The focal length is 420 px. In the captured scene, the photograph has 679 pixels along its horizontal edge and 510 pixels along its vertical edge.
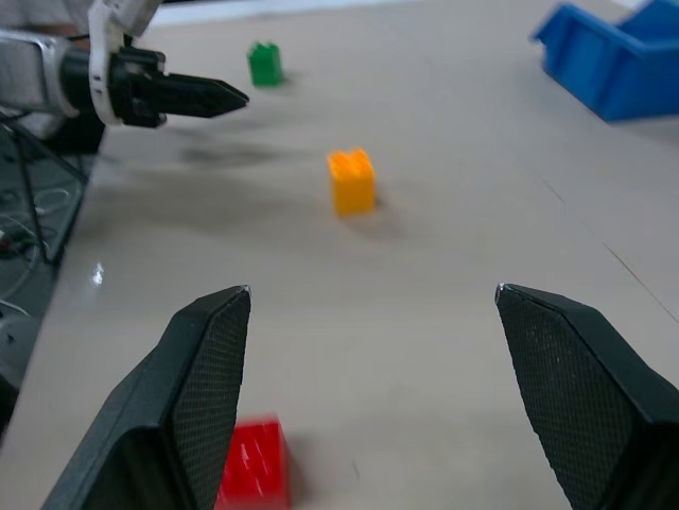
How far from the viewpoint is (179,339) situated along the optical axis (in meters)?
0.070

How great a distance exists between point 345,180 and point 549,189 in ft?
0.516

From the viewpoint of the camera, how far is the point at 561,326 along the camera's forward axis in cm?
7.3

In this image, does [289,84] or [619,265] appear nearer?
[619,265]

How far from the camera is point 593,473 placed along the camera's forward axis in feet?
0.213

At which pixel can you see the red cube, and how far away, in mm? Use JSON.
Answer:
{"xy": [253, 476], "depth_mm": 147}

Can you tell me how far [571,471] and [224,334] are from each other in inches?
2.61

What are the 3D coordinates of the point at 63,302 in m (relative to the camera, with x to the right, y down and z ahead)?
(-0.169, 0.029, 0.257)

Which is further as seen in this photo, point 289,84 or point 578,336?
point 289,84

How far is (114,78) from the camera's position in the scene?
302mm

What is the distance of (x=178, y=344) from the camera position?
0.225 feet

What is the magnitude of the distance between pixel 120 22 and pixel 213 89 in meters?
0.081

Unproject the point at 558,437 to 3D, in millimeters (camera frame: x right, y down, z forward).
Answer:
(41, 33, 74)

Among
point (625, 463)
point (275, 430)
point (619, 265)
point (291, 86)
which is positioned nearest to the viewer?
point (625, 463)

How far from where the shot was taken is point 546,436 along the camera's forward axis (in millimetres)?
78

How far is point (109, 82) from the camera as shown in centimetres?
30.2

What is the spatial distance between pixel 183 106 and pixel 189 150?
51mm

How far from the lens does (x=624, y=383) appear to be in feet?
0.196
